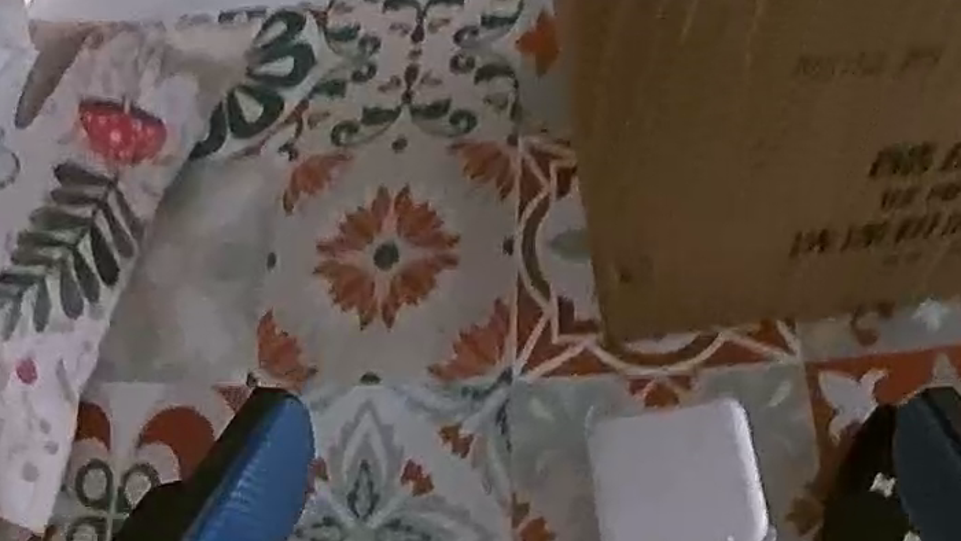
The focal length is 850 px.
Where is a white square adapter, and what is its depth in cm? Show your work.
Pixel: (678, 507)
Opposite edges: (595, 502), (761, 478)
Apparent span = sqrt((761 - 595)^2 + (502 - 478)^2) = 168 px
Real span ≈ 4.4 cm
Depth = focal length * real span / apparent span = 850 * 4.4 / 168 = 22.3 cm
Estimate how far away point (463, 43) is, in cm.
35.4
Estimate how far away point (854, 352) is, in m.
0.26
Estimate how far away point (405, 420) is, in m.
0.25
